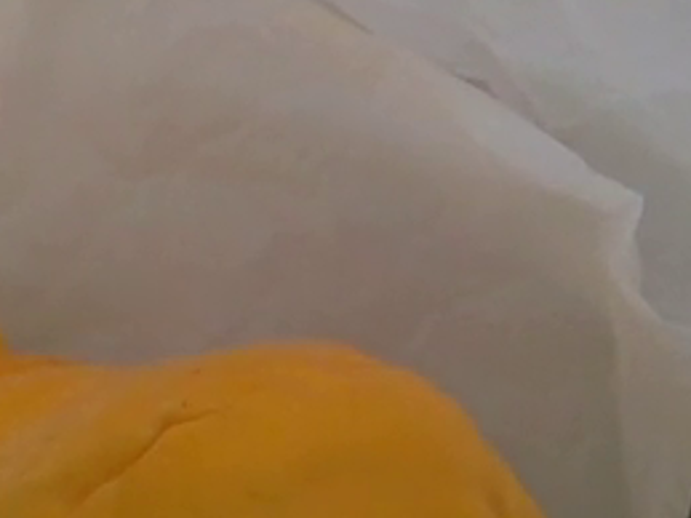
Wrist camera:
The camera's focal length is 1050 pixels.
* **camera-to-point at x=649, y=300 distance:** 0.207 m
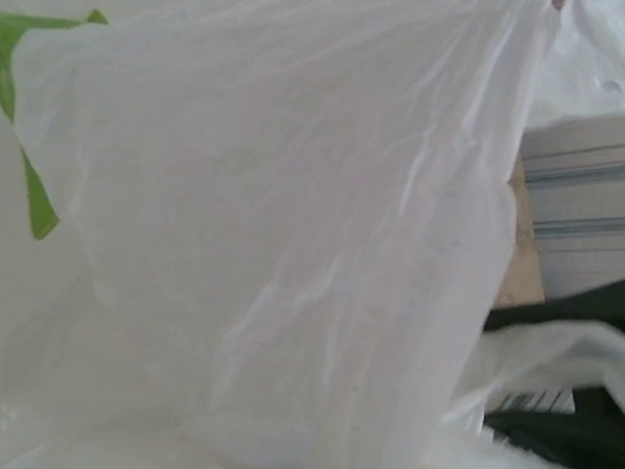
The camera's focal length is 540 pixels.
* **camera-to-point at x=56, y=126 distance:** 0.249 m
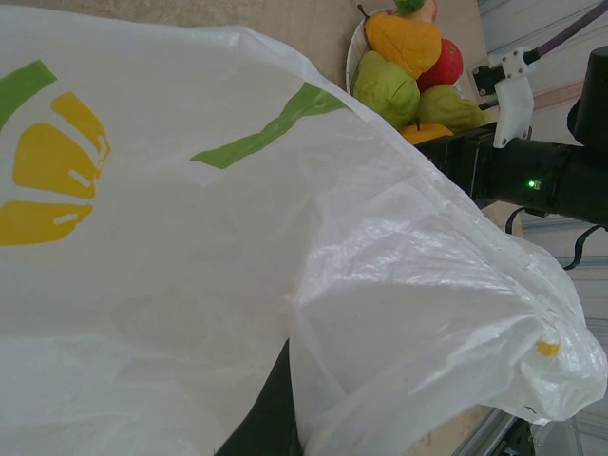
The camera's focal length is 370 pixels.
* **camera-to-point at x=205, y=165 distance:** 0.279 m
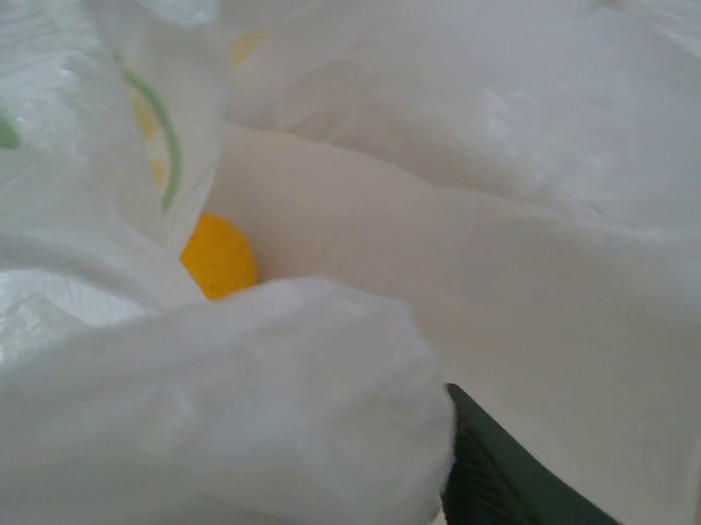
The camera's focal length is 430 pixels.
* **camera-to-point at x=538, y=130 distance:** 0.320 m
